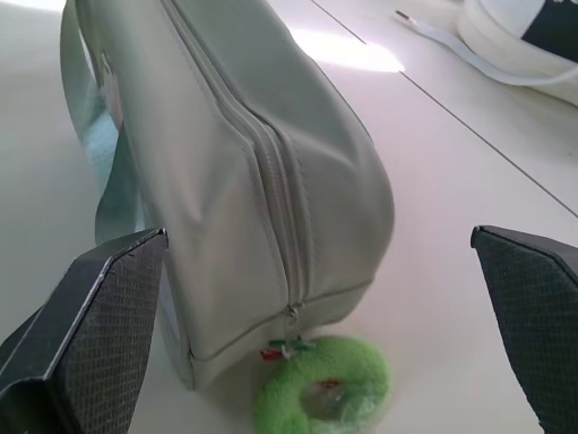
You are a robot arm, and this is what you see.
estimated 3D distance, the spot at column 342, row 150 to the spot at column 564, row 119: 0.326 meters
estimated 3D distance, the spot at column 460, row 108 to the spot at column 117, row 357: 0.384 meters
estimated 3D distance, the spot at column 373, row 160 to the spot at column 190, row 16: 0.100 meters
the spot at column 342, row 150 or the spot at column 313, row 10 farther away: The spot at column 313, row 10
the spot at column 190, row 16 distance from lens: 0.186 meters
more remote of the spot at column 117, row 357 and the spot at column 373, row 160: The spot at column 373, row 160
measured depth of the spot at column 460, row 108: 0.391 meters
